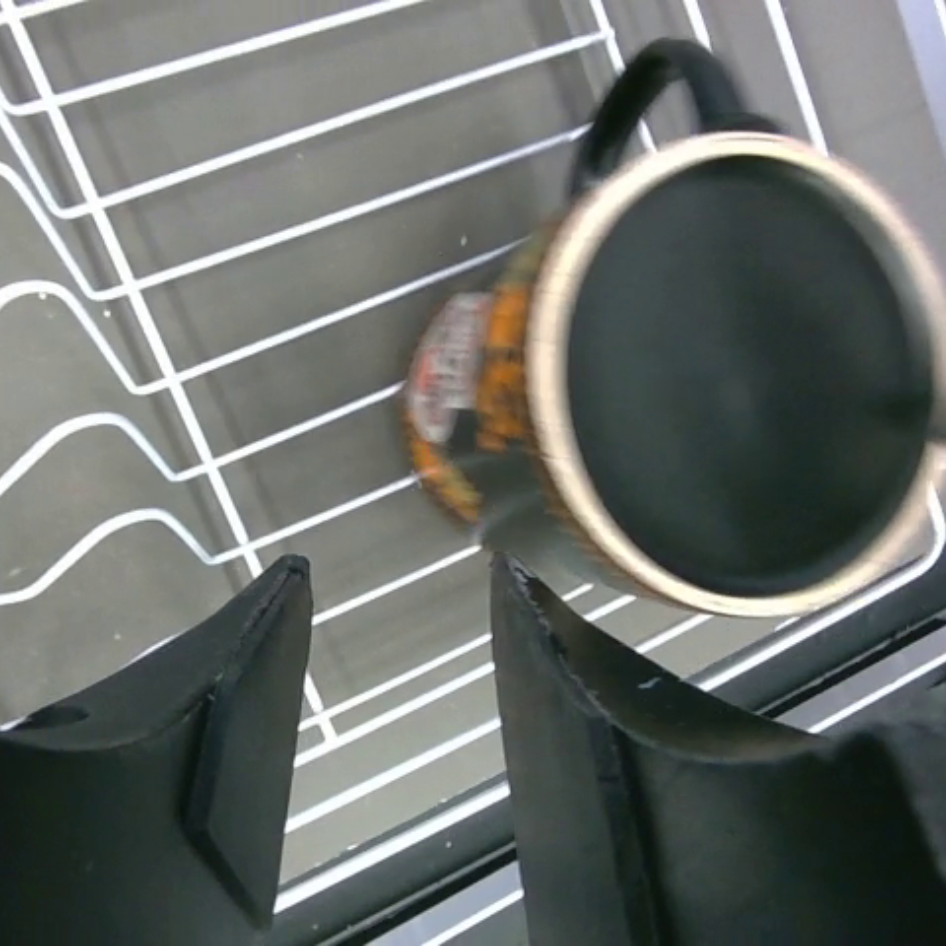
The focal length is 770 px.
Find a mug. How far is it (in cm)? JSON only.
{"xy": [690, 408], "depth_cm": 15.9}
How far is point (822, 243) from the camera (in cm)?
16.4
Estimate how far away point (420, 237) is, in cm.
28.2
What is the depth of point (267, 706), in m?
0.099
